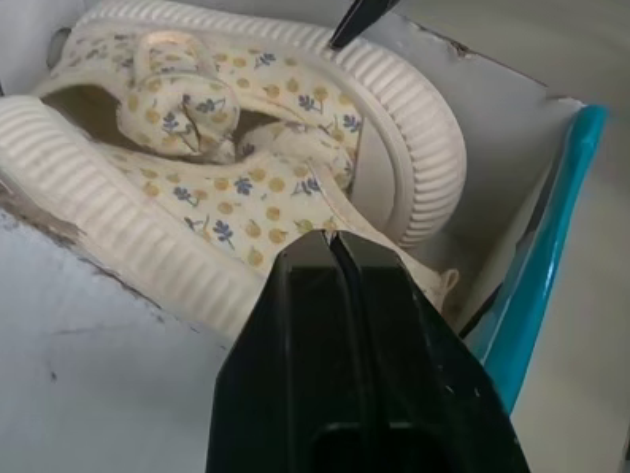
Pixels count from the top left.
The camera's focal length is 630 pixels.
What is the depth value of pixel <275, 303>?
74 mm
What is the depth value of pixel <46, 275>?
136 mm
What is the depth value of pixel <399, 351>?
67 mm
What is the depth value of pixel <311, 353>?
66 mm
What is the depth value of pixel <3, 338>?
138 mm
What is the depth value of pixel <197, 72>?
192 mm
